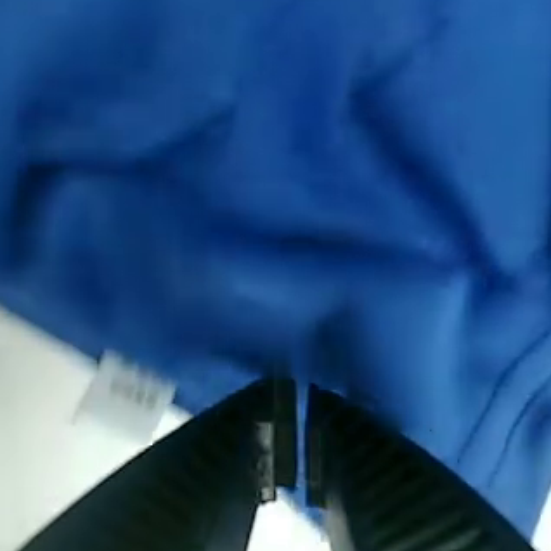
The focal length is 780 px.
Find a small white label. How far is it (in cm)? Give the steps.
Pixel: (123, 390)
Endpoints: (89, 385), (160, 420)
Size in the image = sqrt((160 - 89)**2 + (420 - 385)**2) = 79 px
True size ~ 1.6 cm
Distance = focal length * true size / size in the image = 780 * 1.6 / 79 = 15.8 cm
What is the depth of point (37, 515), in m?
0.172
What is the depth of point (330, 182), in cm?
13.4
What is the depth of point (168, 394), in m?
0.153
